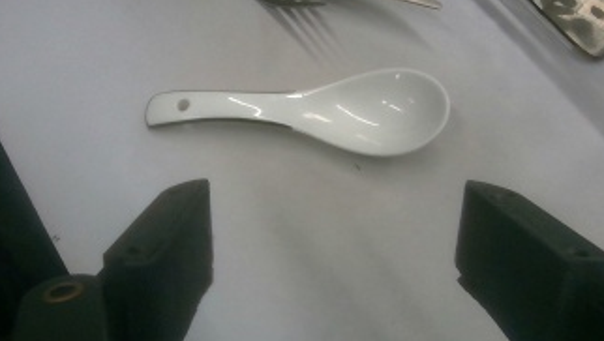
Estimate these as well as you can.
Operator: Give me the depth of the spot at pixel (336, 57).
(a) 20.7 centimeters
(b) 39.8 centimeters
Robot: a
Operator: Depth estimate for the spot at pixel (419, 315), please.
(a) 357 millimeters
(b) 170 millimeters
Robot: b
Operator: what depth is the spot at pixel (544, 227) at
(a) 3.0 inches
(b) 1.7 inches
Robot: a
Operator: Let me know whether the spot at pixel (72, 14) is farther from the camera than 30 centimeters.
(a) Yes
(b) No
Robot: b
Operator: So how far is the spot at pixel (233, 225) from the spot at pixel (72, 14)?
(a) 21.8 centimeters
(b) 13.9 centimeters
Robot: b
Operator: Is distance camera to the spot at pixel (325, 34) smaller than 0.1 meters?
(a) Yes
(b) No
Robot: b
